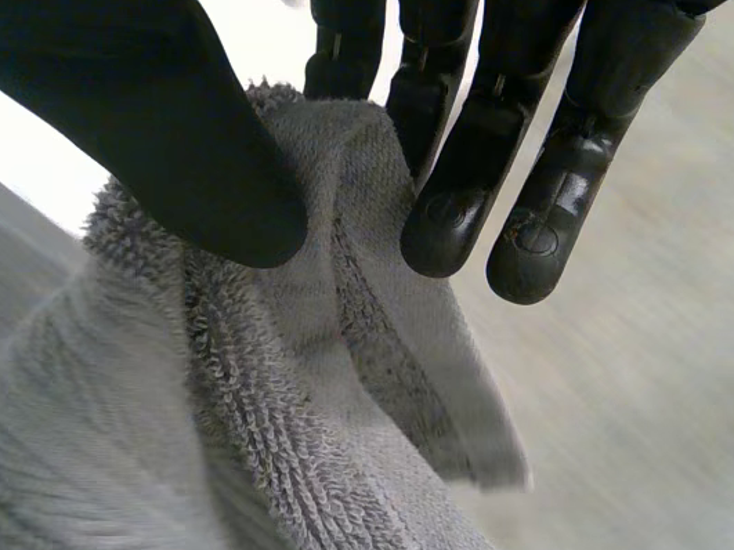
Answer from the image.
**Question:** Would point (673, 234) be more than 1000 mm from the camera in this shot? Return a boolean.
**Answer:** false

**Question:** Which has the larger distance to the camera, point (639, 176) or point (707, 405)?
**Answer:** point (639, 176)

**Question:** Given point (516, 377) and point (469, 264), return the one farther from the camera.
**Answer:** point (469, 264)

